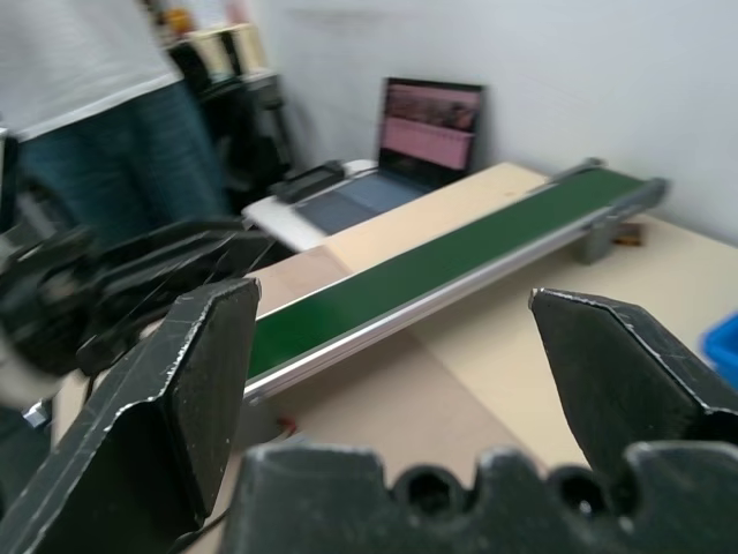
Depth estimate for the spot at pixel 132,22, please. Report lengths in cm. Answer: 92.4 cm
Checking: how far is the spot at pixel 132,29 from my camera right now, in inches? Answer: 36.4 in
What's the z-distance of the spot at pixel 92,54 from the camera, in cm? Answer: 90.3 cm
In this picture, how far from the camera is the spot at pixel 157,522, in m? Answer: 0.065 m
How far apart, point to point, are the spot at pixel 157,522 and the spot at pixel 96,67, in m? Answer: 1.081 m
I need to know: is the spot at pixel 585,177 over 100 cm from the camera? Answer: no
